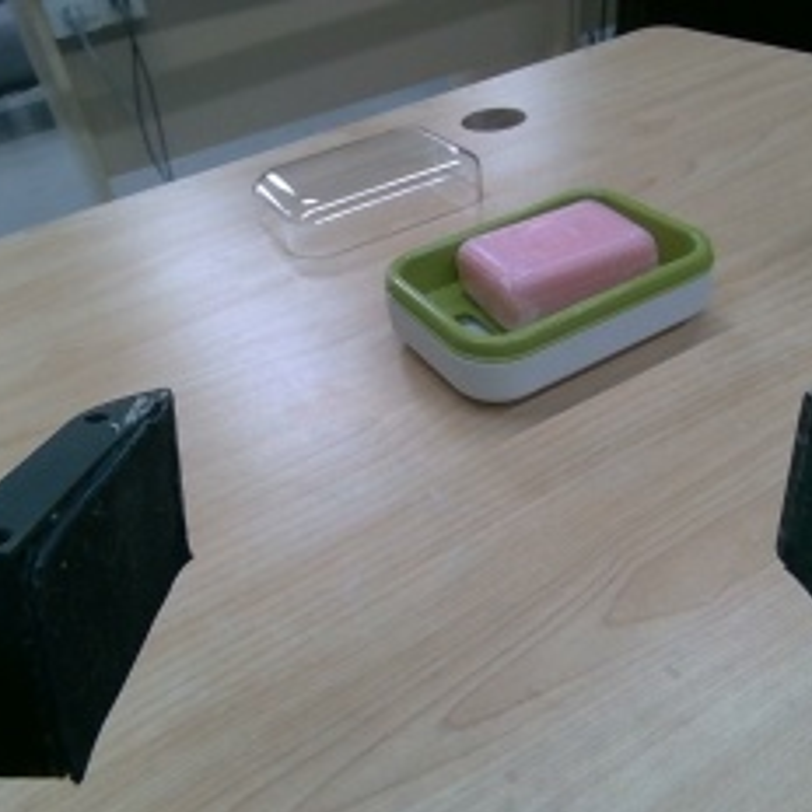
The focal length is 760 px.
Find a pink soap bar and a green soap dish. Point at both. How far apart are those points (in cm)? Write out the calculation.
Pink soap bar: at (561, 253), depth ≈ 32.4 cm
Green soap dish: at (502, 362), depth ≈ 29.9 cm
Offset in the image plane ≈ 5.6 cm
Depth offset = 32.4 - 29.9 = 2.5 cm
Straight-line distance = √(offset in the image plane² + depth offset²) = √(5.6² + 2.5²) = 6.1 cm
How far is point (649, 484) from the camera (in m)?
0.274
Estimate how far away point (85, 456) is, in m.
0.083
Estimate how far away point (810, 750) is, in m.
0.198
